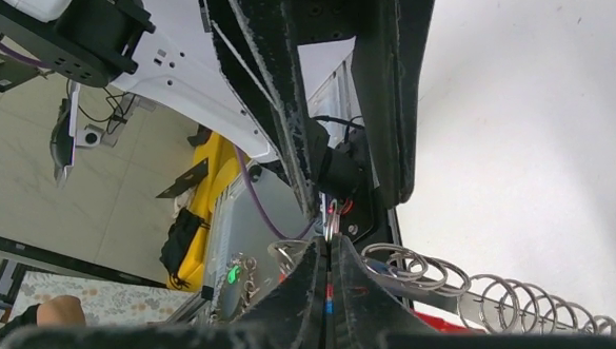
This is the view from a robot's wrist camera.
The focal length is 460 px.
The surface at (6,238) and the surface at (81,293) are fifty centimetres apart.
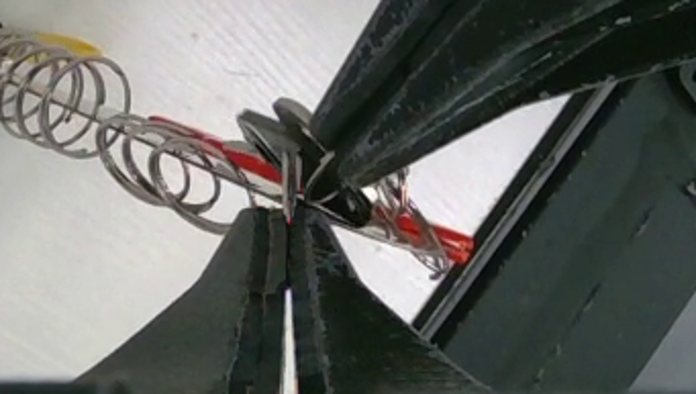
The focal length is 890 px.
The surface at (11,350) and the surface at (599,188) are thirty centimetres apart.
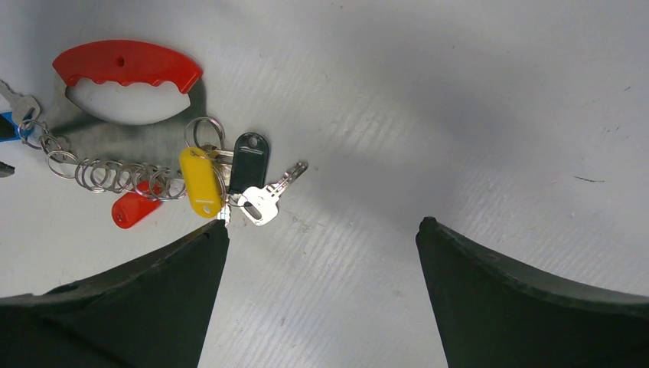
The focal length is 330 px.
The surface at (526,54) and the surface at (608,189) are eight centimetres apart.
